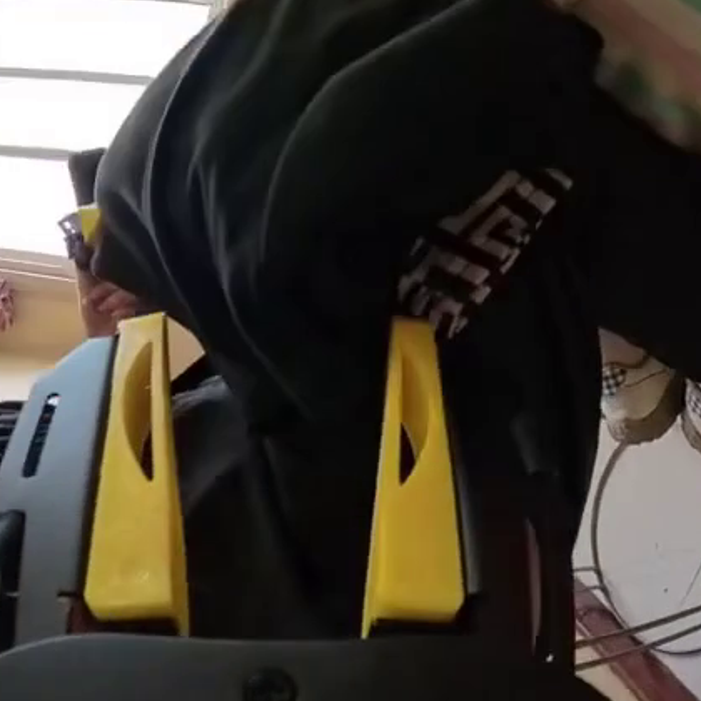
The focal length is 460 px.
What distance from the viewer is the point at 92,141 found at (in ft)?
6.037

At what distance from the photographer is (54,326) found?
5.922 ft

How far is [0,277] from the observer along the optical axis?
168.6cm

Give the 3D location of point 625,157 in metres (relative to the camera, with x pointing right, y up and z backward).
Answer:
(0.206, 0.135, -0.296)

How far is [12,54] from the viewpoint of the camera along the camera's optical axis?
64.76 inches

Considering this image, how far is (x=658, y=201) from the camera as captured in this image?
0.310m

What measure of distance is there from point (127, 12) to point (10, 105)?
2.531ft

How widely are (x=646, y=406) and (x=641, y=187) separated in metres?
0.373

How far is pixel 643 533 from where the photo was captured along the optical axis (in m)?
0.927

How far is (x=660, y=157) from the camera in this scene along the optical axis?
311mm

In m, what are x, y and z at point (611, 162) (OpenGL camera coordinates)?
(0.190, 0.128, -0.290)

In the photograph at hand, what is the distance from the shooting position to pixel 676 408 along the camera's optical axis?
56.6cm

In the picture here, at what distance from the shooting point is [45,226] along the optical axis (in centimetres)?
186.9

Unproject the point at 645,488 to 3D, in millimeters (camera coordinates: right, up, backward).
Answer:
(689, -314, -951)
